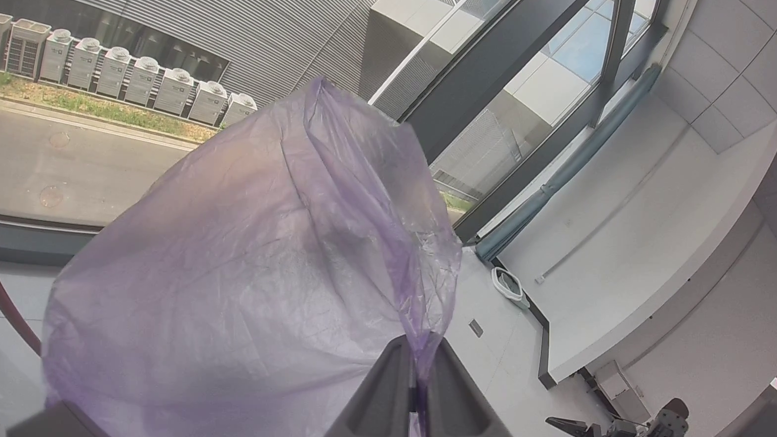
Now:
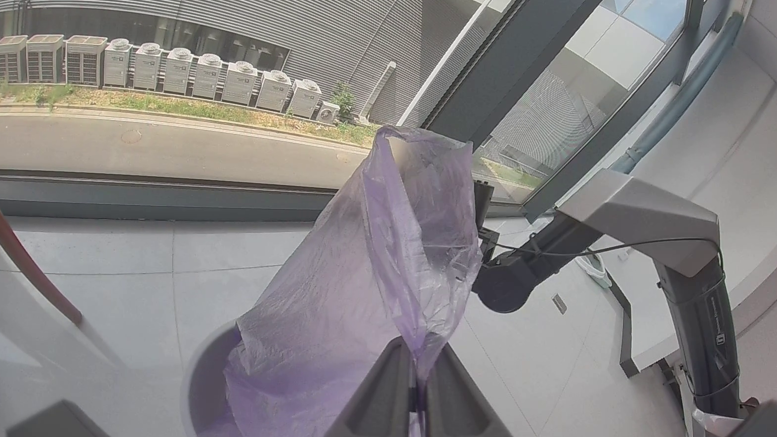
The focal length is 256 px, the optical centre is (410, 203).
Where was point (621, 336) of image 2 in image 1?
[540, 351]
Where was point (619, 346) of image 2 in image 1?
[538, 361]
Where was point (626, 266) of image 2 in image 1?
[543, 288]
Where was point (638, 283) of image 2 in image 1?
[556, 303]
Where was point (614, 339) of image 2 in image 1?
[533, 355]
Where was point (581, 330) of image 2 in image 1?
[498, 352]
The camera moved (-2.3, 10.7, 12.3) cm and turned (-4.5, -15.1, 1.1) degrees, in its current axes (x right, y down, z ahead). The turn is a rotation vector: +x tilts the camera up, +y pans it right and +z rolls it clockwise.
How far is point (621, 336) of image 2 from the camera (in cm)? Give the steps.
Same point in image 1: (540, 351)
Lens distortion: too large to triangulate
Estimated depth ≈ 157.1 cm
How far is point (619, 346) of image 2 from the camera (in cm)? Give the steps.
Same point in image 1: (538, 361)
Lens distortion: too large to triangulate
Estimated depth ≈ 141.8 cm
